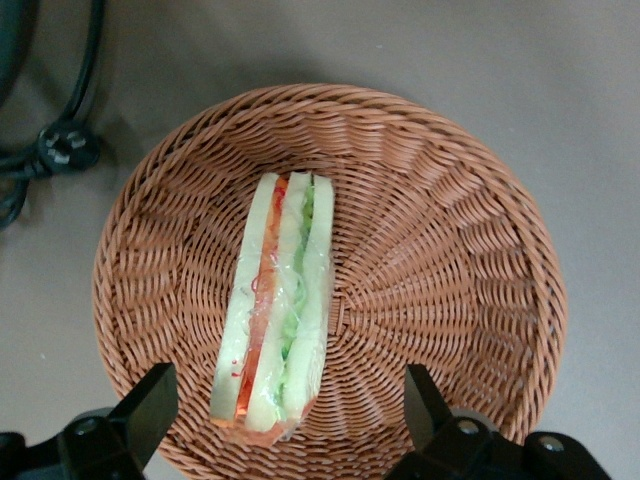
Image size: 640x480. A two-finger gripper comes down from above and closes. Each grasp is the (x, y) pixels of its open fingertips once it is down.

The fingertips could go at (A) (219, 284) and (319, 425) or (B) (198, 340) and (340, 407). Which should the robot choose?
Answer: B

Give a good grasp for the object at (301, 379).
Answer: [[205, 326], [345, 342]]

